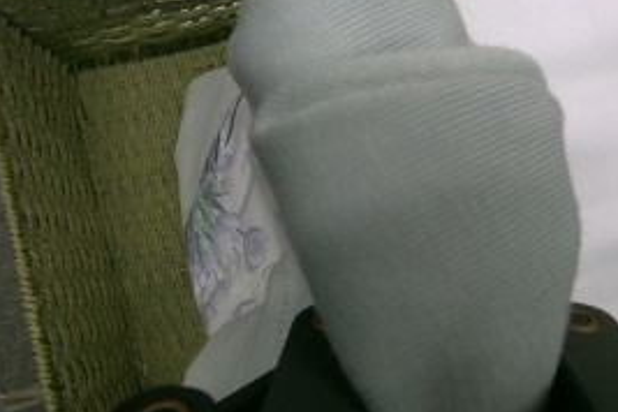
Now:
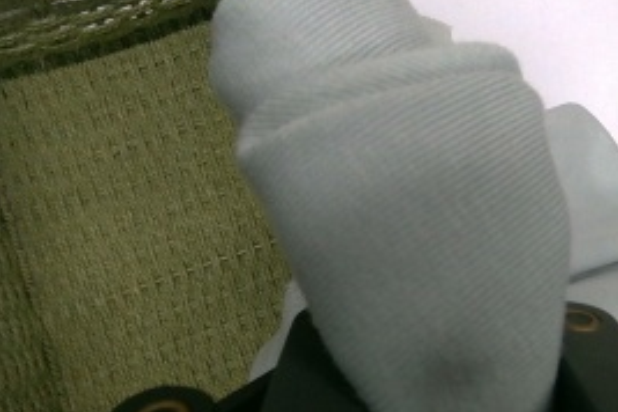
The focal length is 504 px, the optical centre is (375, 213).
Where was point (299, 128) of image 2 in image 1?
moved
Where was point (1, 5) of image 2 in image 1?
[116, 1]
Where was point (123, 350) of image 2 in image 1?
[193, 318]
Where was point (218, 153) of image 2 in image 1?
hidden
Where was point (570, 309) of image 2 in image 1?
on the gripper
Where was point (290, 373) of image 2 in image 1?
on the gripper
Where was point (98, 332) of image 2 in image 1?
[171, 299]
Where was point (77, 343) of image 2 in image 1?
[152, 308]
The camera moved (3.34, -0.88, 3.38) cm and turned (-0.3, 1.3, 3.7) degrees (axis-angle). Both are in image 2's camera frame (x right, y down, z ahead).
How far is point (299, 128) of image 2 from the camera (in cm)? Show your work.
In image 1: it moved, so can't triangulate
Depth ≈ 6.2 cm
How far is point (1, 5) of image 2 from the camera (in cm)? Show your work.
In image 1: (116, 1)
Lens distortion: small
Corrected for the turn = (116, 1) rotated by (0.3, -1.3, -3.7) degrees = (87, 13)
Disparity in x = 87 - 1 = 86 px
Pixels from centre = 87 - 375 = -288 px
Depth = (focal length × move right - pixels from centre × move ahead) / disparity = (504 × 3.34 - (-288) × 3.38) / 86 = (1683.36 - (-973.44)) / 86 = 2656.8 / 86 = 30.9 cm
